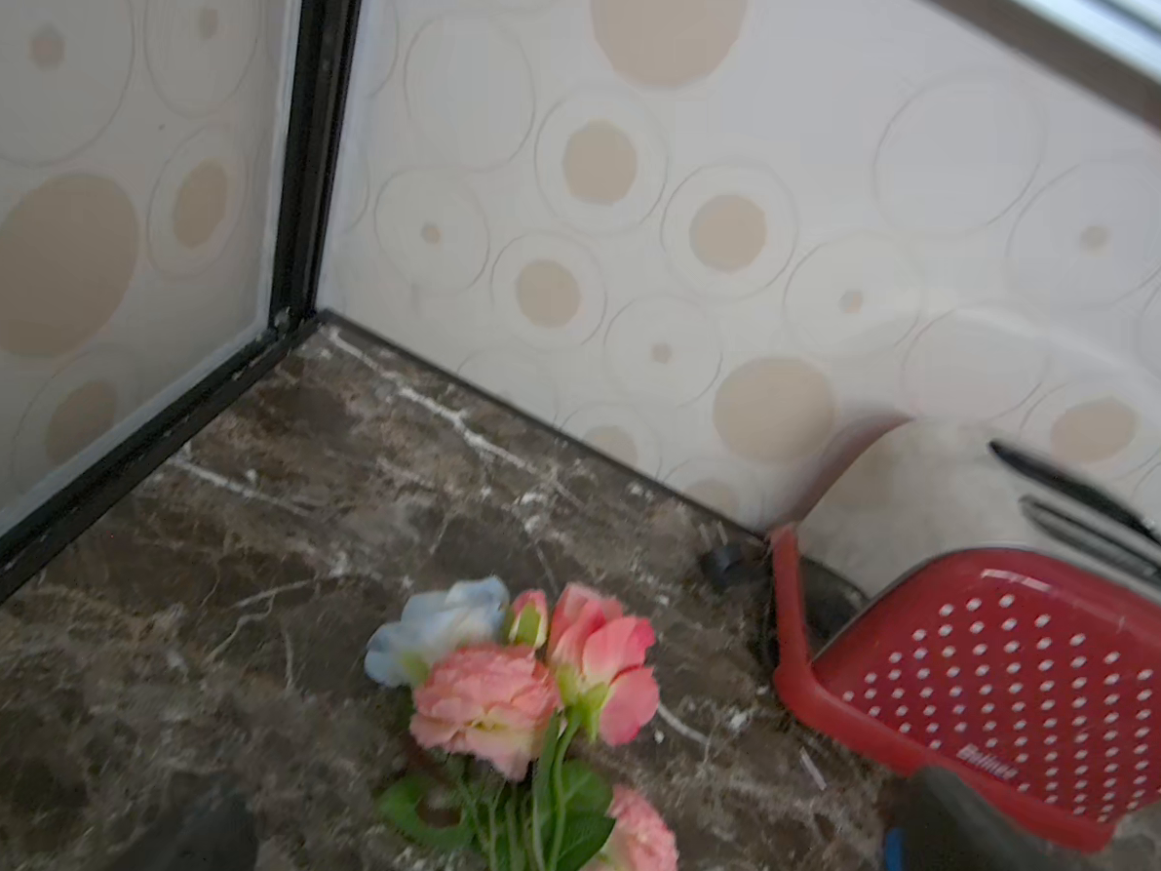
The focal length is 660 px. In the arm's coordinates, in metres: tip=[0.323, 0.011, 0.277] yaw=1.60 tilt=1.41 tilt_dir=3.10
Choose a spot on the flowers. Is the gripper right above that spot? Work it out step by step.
Flowers: pixel (525, 713)
Spot straight below the gripper: below the picture
Offset right in the picture ≈ 0.058 m
Offset up in the picture ≈ 0.134 m
Picture right, in the arm's axes = (cos(yaw), sin(yaw)) = (cos(1.60), sin(1.60)) = (-0.029, 1.000)
Picture up, in the arm's axes = (-sin(yaw), cos(yaw)) = (-1.000, -0.029)
Move = offset right × picture right + offset up × picture up = 0.058 × (-0.029, 1.000) + 0.134 × (-1.000, -0.029) = (-0.136, 0.054) m
New position = tip + move = (0.323, 0.011) + (-0.136, 0.054) = (0.187, 0.065) m
Distance to move = √((-0.136)² + 0.054²) = 0.146 m
Lined up (within 0.02 m)? 0.146 ≥ 0.02, so no
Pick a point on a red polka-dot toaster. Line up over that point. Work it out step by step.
Red polka-dot toaster: pixel (1033, 691)
Spot straight below the gripper: below the picture
Offset right in the picture ≈ 0.367 m
Offset up in the picture ≈ 0.188 m
Picture right, in the arm's axes = (cos(yaw), sin(yaw)) = (cos(1.60), sin(1.60)) = (-0.029, 1.000)
Picture up, in the arm's axes = (-sin(yaw), cos(yaw)) = (-1.000, -0.029)
Move = offset right × picture right + offset up × picture up = 0.367 × (-0.029, 1.000) + 0.188 × (-1.000, -0.029) = (-0.199, 0.362) m
New position = tip + move = (0.323, 0.011) + (-0.199, 0.362) = (0.124, 0.373) m
Distance to move = √((-0.199)² + 0.362²) = 0.413 m
Lined up before moving (within 0.02 m)? 0.413 ≥ 0.02, so no
